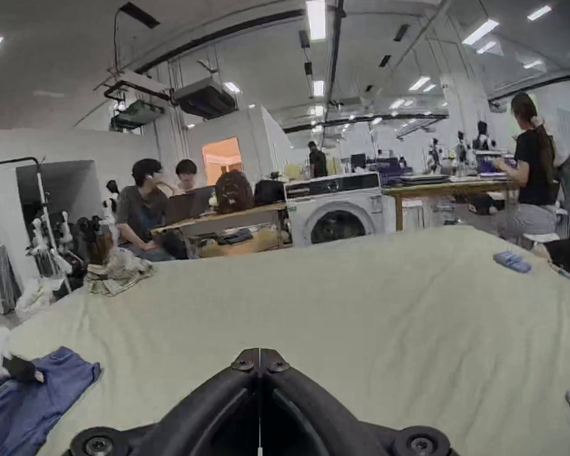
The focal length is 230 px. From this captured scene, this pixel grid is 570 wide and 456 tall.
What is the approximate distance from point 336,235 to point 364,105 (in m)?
7.884

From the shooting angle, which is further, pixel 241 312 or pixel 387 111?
pixel 387 111

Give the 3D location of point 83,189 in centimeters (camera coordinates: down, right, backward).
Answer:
(-98.2, -444.2, -383.4)

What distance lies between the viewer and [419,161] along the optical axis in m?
6.930

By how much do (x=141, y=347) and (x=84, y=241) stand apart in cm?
473.3

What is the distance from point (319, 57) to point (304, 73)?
2.620 feet

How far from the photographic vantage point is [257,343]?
41.0cm

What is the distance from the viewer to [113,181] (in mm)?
3146

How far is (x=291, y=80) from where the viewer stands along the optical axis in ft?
23.138

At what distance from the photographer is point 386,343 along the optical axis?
1.157 feet

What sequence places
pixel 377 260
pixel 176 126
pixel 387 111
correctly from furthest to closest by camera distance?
pixel 387 111, pixel 176 126, pixel 377 260

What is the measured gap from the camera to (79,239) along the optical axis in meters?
3.398

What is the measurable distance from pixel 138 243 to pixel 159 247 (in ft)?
0.587

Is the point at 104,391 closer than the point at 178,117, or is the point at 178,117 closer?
the point at 104,391

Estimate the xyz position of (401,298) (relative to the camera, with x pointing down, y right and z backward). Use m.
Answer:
(0.156, 0.275, -0.484)

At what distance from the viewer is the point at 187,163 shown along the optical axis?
2123 millimetres

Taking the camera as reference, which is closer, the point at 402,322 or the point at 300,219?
the point at 402,322

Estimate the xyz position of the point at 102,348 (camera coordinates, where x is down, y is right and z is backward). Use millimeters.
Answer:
(287, -438, -391)

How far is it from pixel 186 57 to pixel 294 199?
21.732ft

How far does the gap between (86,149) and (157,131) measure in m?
2.273

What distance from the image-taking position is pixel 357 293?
21.70 inches

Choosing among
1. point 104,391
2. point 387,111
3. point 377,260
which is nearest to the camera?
point 104,391

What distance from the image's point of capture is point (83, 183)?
3.806 metres
